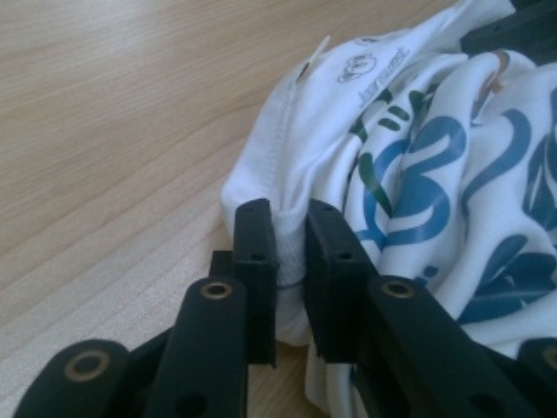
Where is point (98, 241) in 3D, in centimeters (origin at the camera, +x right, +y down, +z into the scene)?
(-6.4, 1.1, 12.9)

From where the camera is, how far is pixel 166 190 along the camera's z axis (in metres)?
0.146

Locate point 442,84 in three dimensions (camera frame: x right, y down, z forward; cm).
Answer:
(4.0, -3.1, 9.7)

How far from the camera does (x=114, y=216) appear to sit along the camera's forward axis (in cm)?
13.5

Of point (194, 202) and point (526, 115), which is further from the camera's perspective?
point (194, 202)

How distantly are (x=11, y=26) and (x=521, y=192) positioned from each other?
0.680 feet

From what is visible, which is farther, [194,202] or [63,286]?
[194,202]

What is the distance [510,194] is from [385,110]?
36 millimetres

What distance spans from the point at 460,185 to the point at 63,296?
0.118 m

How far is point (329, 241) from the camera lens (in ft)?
0.260

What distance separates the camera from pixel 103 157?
0.145 meters

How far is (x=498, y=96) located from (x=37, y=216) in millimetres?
146

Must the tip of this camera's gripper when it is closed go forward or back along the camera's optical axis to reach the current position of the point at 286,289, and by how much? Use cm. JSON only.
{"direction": "back", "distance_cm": 2.2}

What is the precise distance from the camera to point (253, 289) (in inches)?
3.05

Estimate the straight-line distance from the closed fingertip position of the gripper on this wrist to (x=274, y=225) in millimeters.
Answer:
22

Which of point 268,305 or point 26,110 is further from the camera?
point 26,110

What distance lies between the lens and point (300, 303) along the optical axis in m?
0.094

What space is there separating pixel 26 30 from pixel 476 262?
0.661ft

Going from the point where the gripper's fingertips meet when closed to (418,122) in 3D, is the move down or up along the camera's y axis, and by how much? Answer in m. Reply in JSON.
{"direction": "up", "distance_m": 0.029}

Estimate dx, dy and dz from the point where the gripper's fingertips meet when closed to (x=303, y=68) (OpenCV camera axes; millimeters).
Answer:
(8, -50, 3)

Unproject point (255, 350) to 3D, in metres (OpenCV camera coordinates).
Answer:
(-0.005, 0.030, 0.080)

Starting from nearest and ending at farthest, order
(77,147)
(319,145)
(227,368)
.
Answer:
(227,368) → (319,145) → (77,147)

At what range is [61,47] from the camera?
16.5cm

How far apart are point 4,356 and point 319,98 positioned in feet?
0.386

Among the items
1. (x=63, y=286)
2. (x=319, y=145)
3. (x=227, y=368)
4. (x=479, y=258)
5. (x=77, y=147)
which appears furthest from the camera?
(x=77, y=147)

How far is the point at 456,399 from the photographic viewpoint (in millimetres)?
48

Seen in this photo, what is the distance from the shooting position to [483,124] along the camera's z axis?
0.088 m
